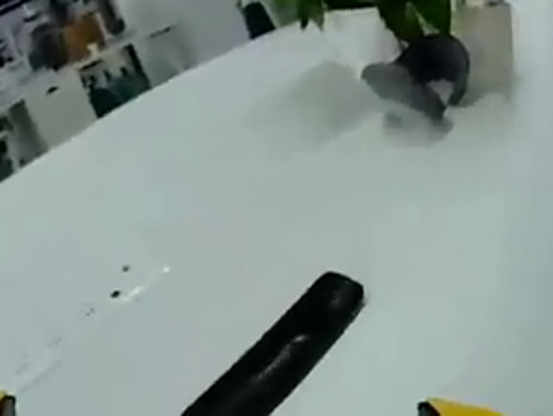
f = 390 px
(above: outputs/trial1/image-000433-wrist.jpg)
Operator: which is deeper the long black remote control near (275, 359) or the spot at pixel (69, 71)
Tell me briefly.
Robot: The more distant is the spot at pixel (69, 71).
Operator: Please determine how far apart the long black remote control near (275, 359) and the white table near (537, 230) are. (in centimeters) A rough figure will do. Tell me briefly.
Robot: Just about 24 centimetres.
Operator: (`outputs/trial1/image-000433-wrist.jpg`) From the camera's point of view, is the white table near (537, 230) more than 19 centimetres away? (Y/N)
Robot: Y
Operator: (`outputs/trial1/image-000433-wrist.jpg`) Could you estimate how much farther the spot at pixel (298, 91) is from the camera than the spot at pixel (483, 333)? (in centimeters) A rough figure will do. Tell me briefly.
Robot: The spot at pixel (298, 91) is farther by 41 centimetres.
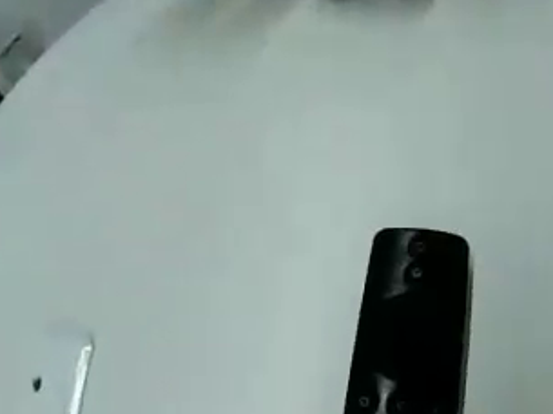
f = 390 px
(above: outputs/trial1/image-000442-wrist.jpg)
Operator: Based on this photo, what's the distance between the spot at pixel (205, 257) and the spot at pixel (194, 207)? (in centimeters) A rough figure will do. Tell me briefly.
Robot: About 3 centimetres.
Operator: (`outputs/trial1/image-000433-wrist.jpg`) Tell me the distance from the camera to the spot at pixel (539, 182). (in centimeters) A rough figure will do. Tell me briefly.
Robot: Depth: 32 centimetres.
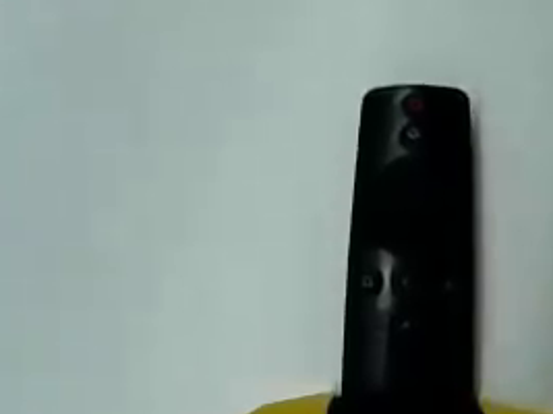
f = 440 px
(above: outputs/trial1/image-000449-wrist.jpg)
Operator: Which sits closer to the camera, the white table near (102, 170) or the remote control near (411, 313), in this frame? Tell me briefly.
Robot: The remote control is the nearer one.
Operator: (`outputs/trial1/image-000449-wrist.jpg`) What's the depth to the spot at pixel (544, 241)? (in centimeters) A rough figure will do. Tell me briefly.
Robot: The spot at pixel (544, 241) sits about 12 centimetres away.
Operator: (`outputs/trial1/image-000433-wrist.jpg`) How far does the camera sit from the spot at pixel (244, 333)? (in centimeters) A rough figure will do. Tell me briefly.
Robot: The camera is 28 centimetres from the spot at pixel (244, 333).
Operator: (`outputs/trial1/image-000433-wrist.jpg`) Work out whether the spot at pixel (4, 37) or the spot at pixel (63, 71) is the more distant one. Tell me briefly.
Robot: The spot at pixel (4, 37) is the more distant one.
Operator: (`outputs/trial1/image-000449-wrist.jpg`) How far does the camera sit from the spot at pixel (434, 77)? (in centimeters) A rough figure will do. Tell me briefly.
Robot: 15 centimetres.
